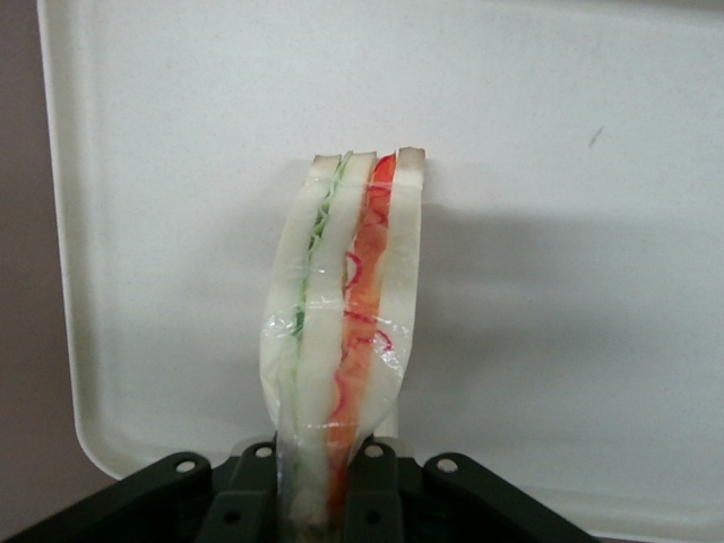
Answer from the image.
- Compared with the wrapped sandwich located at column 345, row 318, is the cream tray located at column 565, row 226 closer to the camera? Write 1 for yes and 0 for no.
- 0
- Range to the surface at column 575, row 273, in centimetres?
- The camera is 21.2 cm from the surface at column 575, row 273.
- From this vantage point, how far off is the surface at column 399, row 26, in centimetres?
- Depth: 18.6 cm.
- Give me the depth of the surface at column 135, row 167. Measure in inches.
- It's roughly 8.1 in from the lens.
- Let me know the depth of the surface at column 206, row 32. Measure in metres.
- 0.189 m.
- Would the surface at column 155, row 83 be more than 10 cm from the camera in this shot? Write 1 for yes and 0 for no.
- 1
